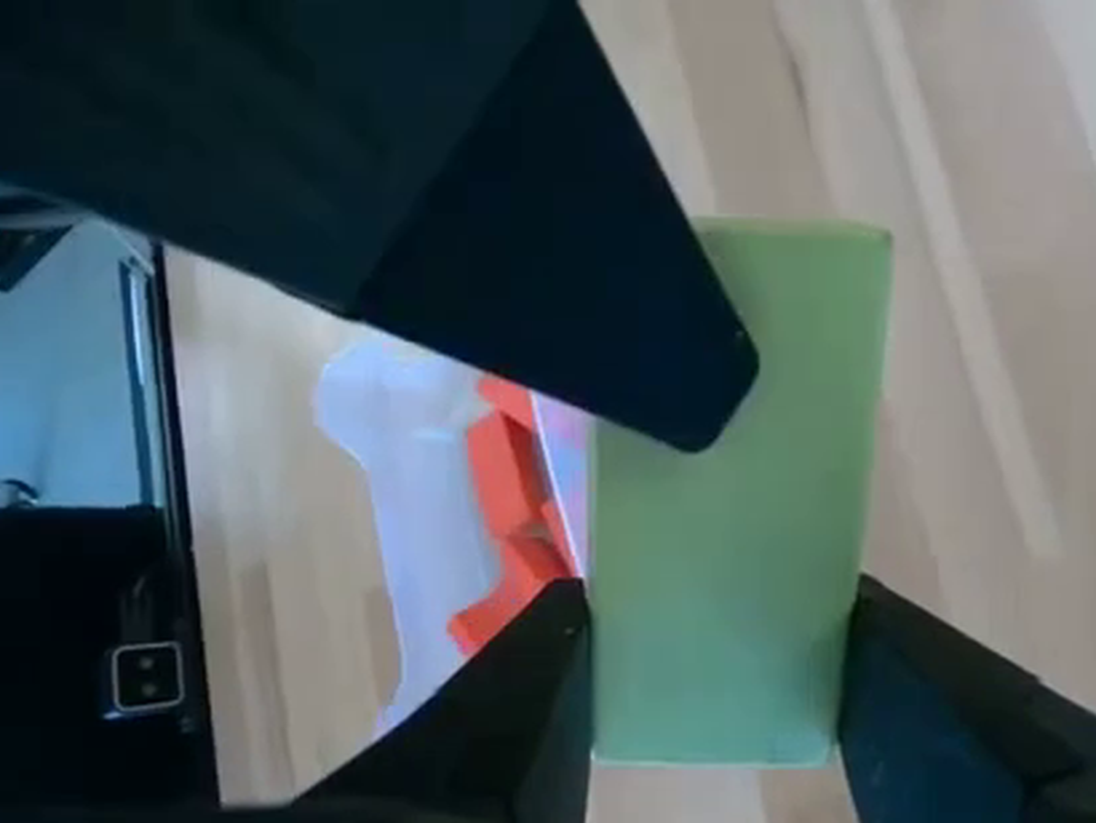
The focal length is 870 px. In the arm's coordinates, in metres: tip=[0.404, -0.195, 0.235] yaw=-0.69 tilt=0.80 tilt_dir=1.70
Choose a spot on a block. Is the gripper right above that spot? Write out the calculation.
Block: pixel (747, 482)
Where the gripper would land: (719, 626)
Offset right in the picture ~ 0.013 m
Offset up in the picture ~ 0.016 m
Picture right, in the arm's axes = (cos(yaw), sin(yaw)) = (cos(-0.69), sin(-0.69)) = (0.771, -0.637)
Picture up, in the arm's axes = (-sin(yaw), cos(yaw)) = (0.637, 0.771)
Move = offset right * picture right + offset up * picture up = 0.013 * (0.771, -0.637) + 0.016 * (0.637, 0.771) = (0.020, 0.004) m
New position = tip + move = (0.404, -0.195) + (0.020, 0.004) = (0.424, -0.191) m
Length of the move = sqrt(0.020**2 + 0.004**2) = 0.02040 m
Lined up (within 0.02 m)? 0.02040 >= 0.02, so no
